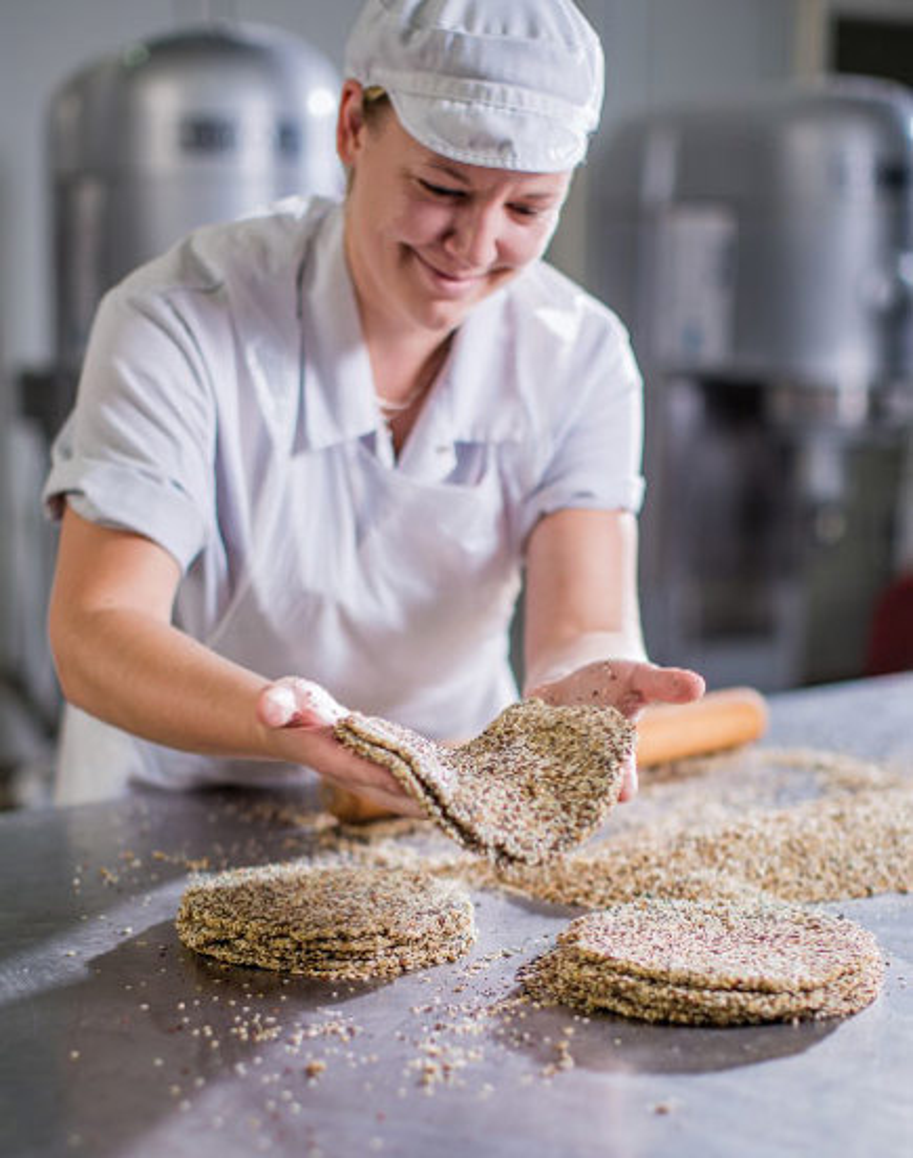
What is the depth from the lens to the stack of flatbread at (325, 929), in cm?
112.3
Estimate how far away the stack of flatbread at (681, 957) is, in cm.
105.5
